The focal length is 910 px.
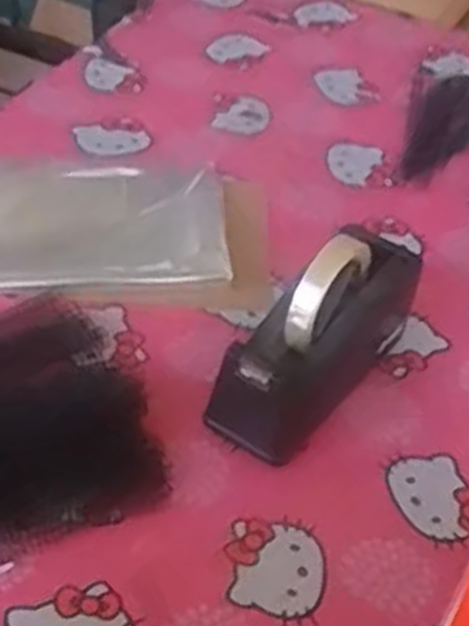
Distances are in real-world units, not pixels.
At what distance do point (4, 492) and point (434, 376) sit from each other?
0.390 m

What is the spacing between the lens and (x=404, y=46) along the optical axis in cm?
128.3

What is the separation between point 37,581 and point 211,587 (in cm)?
12.5

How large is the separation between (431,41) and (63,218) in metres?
0.618

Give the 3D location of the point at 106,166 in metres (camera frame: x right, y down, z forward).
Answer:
(-0.141, -0.156, 1.031)

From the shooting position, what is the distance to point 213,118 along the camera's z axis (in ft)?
3.690

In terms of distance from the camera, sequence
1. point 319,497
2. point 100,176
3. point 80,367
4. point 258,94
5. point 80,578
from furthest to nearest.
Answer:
point 258,94 > point 100,176 > point 80,367 > point 319,497 > point 80,578

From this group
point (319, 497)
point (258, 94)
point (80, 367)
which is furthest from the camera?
point (258, 94)

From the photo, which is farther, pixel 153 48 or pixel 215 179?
pixel 153 48

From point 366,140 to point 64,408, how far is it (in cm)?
54.4

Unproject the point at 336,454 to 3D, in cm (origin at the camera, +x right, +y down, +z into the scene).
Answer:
(8.3, 11.5, 73.5)

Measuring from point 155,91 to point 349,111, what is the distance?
0.764ft

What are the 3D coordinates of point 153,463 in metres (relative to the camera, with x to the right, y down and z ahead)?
(-0.064, 0.119, 0.712)

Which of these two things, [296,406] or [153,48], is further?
[153,48]

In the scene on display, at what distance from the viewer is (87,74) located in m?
1.173

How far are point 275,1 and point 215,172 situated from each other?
0.444m

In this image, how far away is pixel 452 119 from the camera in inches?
45.21

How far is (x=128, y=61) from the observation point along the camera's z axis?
3.913 ft

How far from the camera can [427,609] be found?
635 millimetres

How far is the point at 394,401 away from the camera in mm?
790

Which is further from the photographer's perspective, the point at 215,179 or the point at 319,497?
the point at 215,179

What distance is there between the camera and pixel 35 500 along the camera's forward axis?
2.198ft

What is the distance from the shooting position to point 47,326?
0.813 metres
